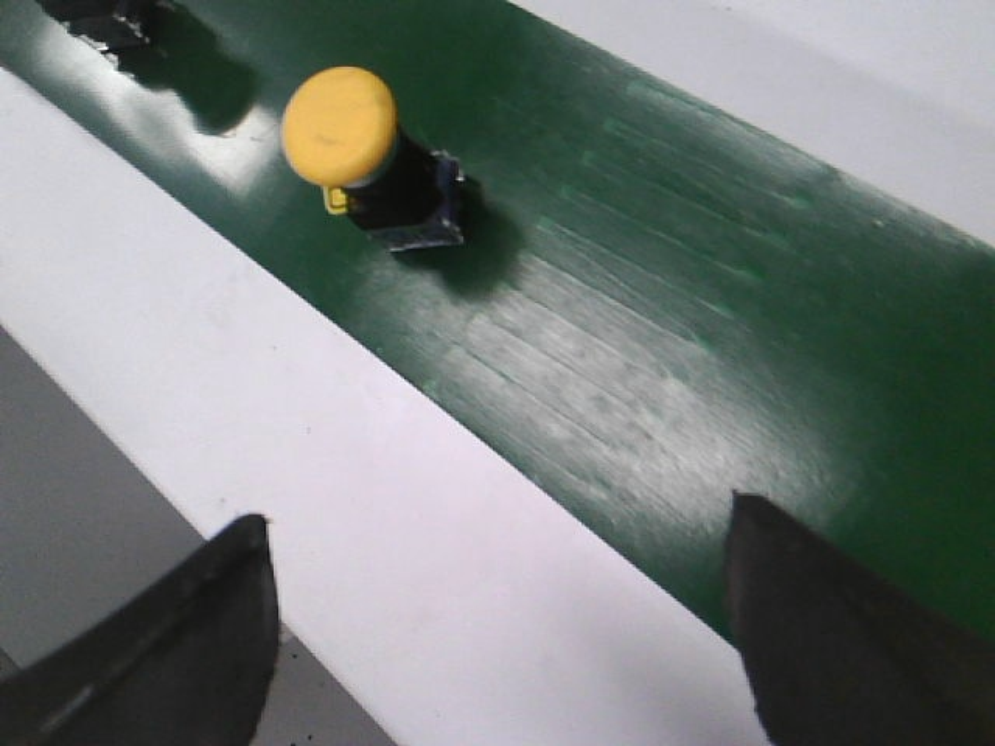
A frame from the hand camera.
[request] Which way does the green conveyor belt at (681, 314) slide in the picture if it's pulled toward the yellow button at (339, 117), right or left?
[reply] Left
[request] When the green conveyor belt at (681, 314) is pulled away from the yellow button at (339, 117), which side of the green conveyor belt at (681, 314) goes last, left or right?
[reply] Left
